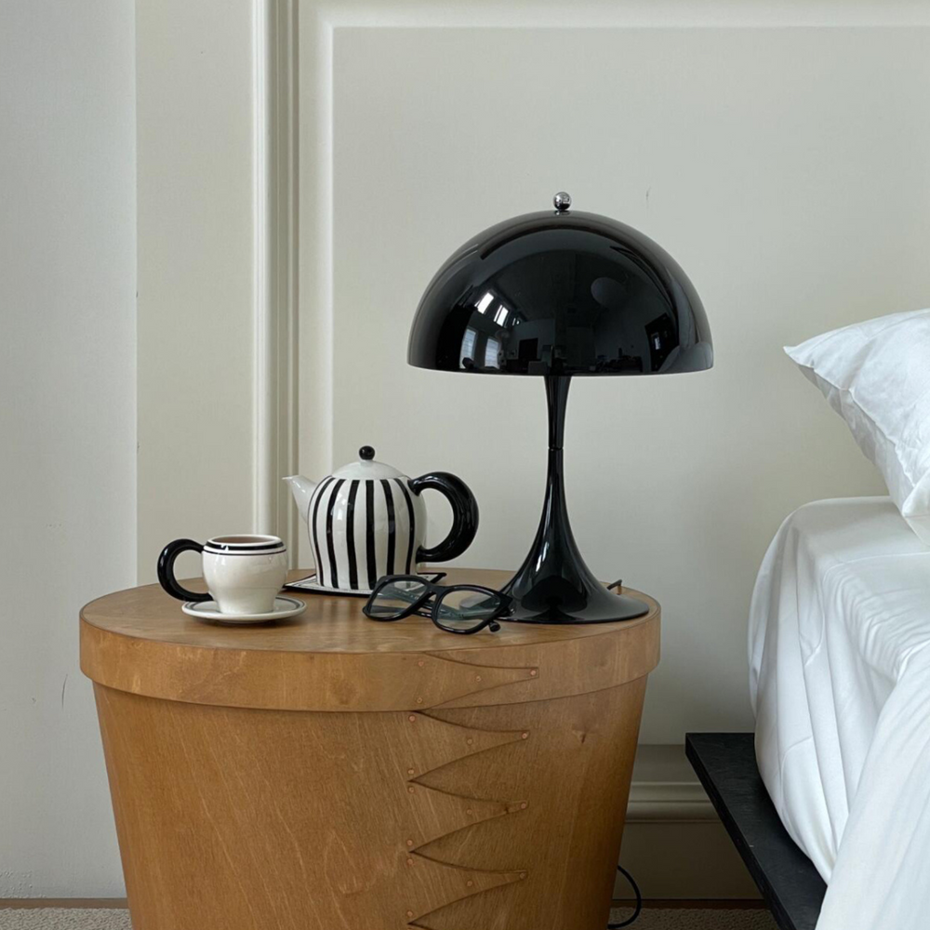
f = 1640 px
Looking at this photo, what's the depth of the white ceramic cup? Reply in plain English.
From the lens, the white ceramic cup is about 1.55 m away.
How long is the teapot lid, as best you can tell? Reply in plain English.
The estimate for the length of the teapot lid is 0.07 m.
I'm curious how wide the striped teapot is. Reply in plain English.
The real-world width of the striped teapot is close to 0.17 m.
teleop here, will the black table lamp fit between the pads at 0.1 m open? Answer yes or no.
no
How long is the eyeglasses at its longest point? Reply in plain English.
The maximum extent of the eyeglasses is roughly 0.13 m.
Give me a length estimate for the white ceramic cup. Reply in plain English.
The true length of the white ceramic cup, not its pixel size, is 0.12 m.
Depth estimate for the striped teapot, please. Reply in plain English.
The depth of the striped teapot is 1.65 m.
